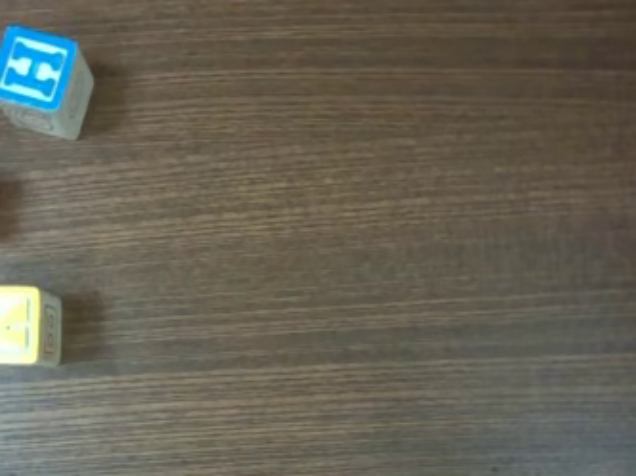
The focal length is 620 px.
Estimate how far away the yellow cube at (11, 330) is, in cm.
23.4
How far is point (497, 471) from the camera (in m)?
0.258
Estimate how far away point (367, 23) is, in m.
0.278
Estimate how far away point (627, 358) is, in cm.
26.1
